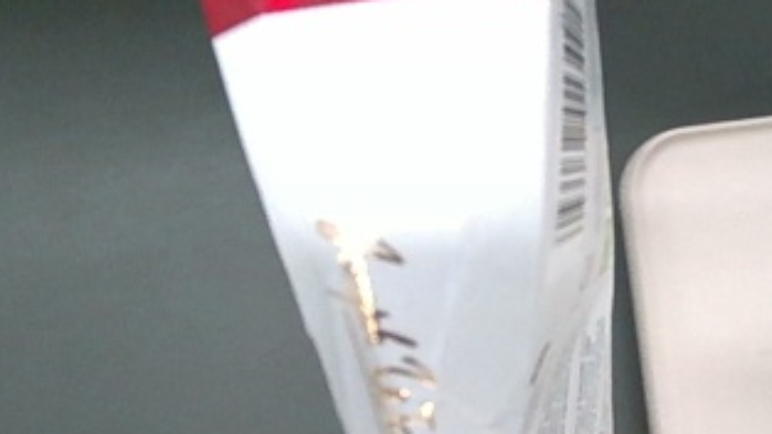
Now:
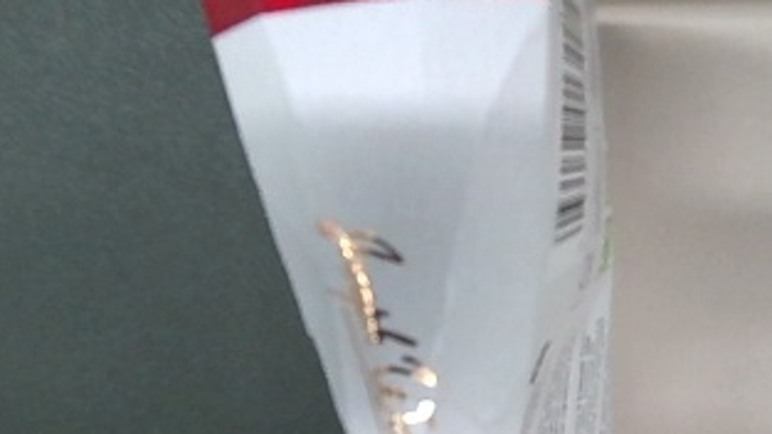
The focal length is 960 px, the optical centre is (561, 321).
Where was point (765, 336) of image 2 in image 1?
out of view
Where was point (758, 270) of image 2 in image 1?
out of view
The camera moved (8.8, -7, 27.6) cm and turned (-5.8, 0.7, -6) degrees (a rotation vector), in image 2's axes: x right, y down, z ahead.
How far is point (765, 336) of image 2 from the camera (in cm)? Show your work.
In image 1: out of view, so can't triangulate
Depth ≈ 25.6 cm
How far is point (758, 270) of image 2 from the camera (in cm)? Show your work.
In image 1: out of view, so can't triangulate
Depth ≈ 25.2 cm
